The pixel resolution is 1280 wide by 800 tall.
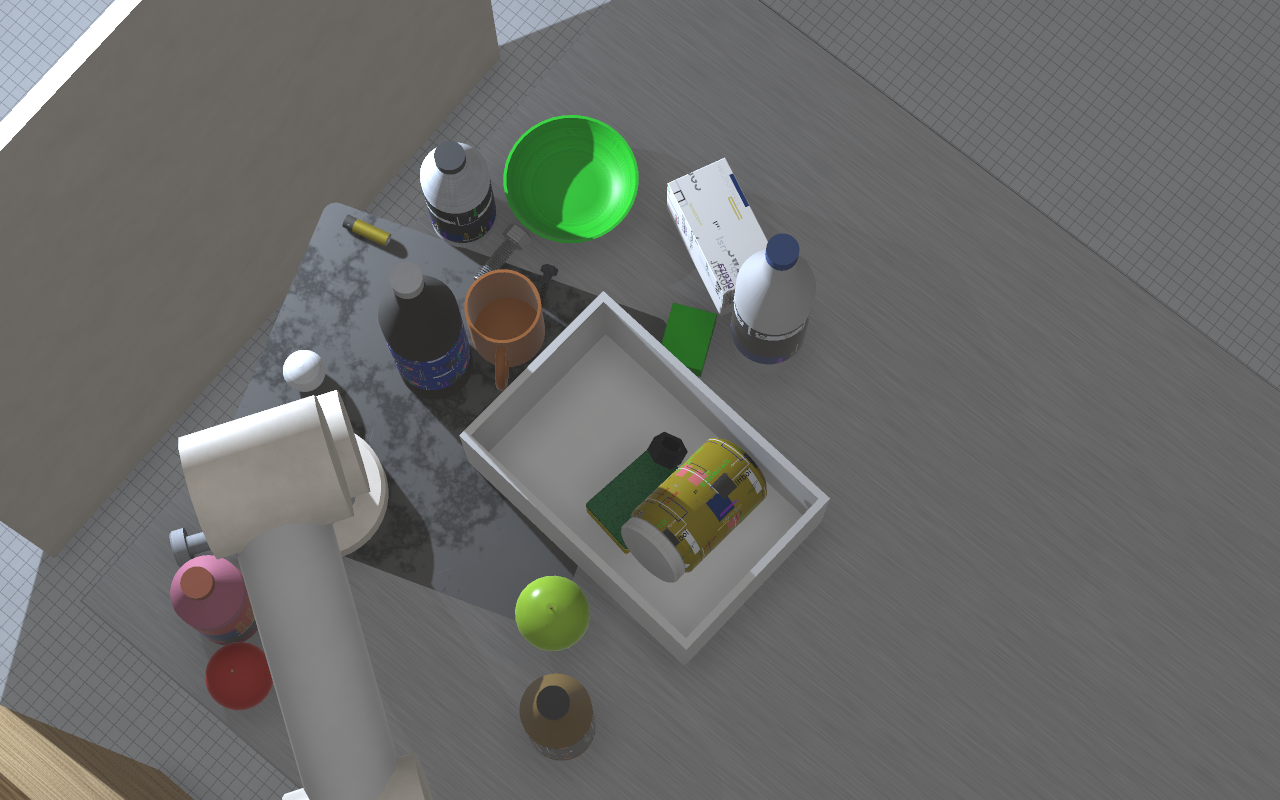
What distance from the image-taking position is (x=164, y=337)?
296.8 cm

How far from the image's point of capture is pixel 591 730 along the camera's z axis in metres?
2.183

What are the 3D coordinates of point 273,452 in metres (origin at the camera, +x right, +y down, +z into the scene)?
(-0.281, 0.040, 1.764)

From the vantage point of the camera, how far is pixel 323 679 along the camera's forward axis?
5.902ft

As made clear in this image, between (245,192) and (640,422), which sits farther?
(245,192)

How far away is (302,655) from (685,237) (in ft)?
2.425

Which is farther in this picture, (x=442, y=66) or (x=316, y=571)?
(x=442, y=66)

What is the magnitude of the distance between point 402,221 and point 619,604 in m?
1.148

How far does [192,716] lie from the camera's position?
312.5 centimetres

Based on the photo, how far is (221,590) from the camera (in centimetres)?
215.2

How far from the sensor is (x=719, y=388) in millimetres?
2346

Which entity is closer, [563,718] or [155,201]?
[563,718]

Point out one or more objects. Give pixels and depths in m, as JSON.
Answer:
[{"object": "battery", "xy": [366, 230], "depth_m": 2.373}, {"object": "bottle", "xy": [558, 716], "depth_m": 2.056}]

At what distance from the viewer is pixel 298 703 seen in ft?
5.923

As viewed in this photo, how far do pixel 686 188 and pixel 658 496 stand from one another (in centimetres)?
32.3

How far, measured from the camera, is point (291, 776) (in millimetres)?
2254

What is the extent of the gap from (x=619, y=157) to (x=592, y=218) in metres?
0.069

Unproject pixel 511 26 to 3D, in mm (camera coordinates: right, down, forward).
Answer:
(-188, -546, 3365)
